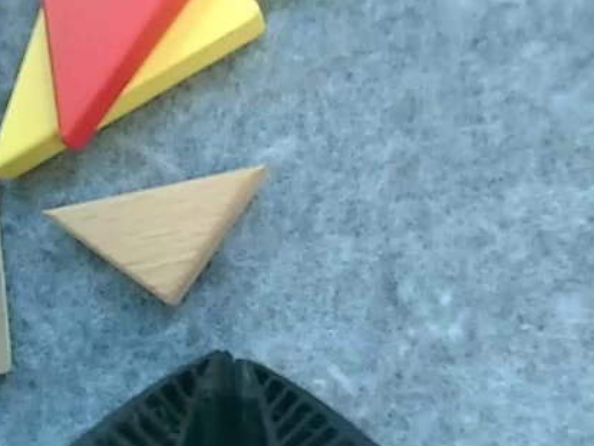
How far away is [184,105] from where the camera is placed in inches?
5.73

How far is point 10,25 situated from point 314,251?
8.9 cm

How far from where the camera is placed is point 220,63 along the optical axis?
14.7 centimetres

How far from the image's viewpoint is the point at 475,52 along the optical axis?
144 mm

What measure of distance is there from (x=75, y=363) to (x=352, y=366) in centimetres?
5.9

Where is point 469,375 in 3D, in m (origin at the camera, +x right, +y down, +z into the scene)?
(0.035, 0.031, 0.132)

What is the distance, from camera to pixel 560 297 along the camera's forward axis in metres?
0.13

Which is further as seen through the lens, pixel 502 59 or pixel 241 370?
pixel 502 59

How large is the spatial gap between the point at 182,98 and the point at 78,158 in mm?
27

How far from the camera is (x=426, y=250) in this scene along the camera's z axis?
13.7cm

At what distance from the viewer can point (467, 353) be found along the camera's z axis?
0.436 feet

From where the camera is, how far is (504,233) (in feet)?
0.45

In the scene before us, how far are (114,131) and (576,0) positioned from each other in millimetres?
105

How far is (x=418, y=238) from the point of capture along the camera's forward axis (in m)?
0.14

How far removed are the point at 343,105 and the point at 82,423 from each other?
0.09 meters

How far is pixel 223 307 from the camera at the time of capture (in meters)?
0.14

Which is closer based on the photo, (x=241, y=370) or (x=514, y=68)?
(x=241, y=370)

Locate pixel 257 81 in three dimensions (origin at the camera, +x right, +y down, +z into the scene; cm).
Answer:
(-0.9, -3.2, 14.6)

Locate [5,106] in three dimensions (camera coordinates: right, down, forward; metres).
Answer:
(-0.067, -0.027, 0.148)

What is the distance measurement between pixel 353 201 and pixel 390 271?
0.056 feet
